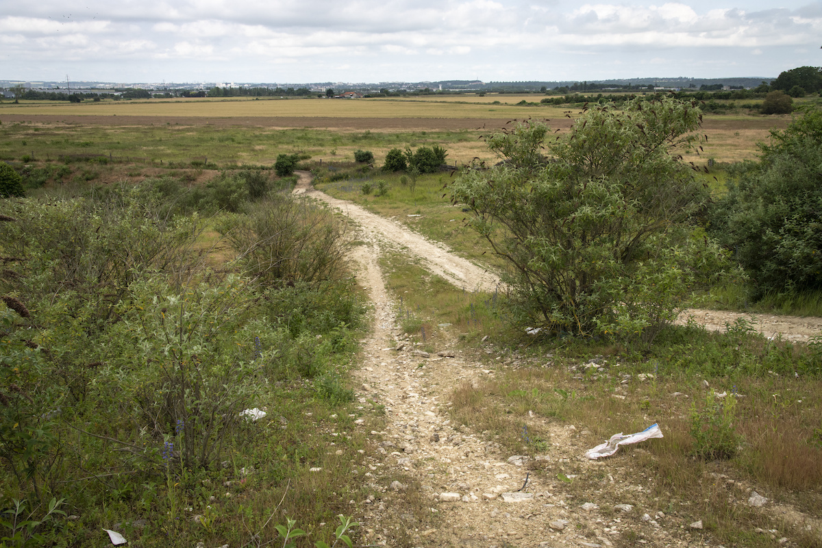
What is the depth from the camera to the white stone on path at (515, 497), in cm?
475.0
